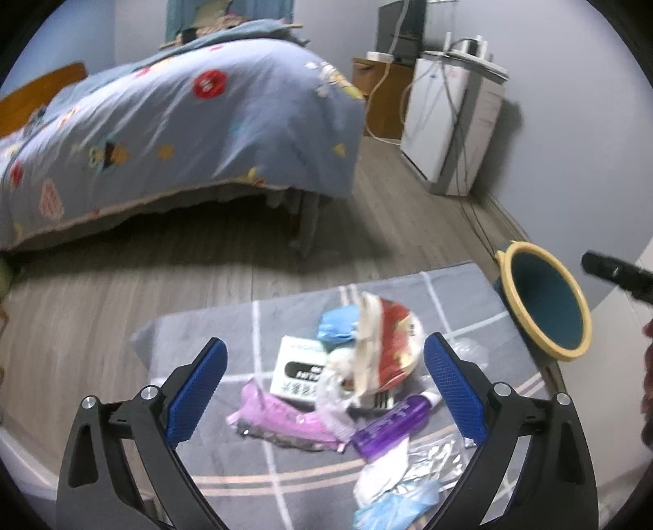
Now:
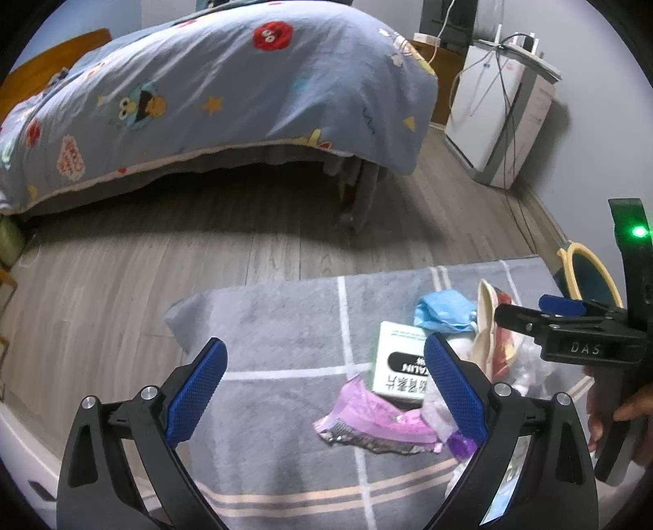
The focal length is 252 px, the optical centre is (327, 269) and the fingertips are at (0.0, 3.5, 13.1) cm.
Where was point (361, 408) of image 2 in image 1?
[260, 407]
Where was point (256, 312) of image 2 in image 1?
[189, 331]
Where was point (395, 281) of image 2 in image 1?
[303, 301]
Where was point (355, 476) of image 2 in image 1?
[266, 466]
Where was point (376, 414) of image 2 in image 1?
[273, 412]
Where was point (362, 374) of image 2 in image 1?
[269, 381]
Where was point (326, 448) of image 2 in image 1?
[240, 440]
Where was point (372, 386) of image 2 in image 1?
[269, 389]
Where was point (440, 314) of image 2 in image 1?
[325, 326]
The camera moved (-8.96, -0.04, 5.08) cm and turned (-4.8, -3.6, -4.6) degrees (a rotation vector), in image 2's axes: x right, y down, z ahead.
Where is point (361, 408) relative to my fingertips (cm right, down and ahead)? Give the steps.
Match in image 1: (260, 407)
Lens distortion: too large to triangulate
Depth ≈ 17.4 cm
Right of the camera ≈ 2.7 cm
Down from the camera ≈ 10.9 cm
From the fingertips = (right, down, depth) - fingertips = (2.7, 10.9, 17.4) - (0.0, 3.5, 13.1) = (2.7, 7.4, 4.3) cm
If I closed now, would that point be between the fingertips? no
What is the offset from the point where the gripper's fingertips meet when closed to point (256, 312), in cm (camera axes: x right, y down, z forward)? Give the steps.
Match in image 1: (189, 331)
Lens distortion: too large to triangulate
Depth ≈ 24.2 cm
Right of the camera ≈ -7.1 cm
Down from the camera ≈ 4.3 cm
From the fingertips = (right, down, depth) - fingertips = (-7.1, 4.3, 24.2) - (0.0, 3.5, 13.1) = (-7.1, 0.8, 11.1) cm
If I closed now, would that point be between the fingertips? no
